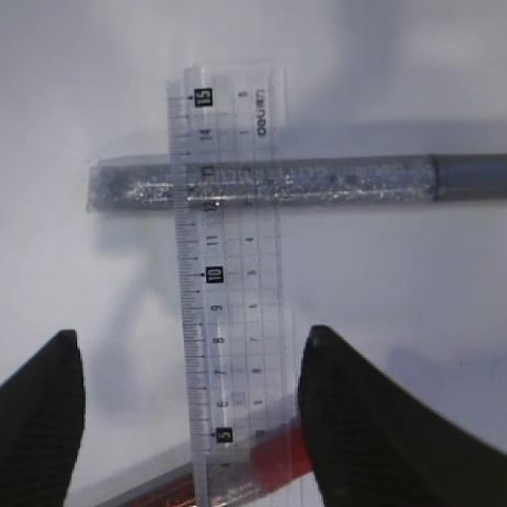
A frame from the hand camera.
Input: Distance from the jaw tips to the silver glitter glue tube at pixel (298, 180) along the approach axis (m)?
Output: 0.040
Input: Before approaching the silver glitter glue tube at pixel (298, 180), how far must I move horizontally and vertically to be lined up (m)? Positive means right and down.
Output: (0.032, -0.026)
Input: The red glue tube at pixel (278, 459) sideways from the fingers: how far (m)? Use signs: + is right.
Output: 0.028
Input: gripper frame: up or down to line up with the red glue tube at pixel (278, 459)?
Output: down
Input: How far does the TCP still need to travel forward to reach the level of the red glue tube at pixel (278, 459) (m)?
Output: 0.020
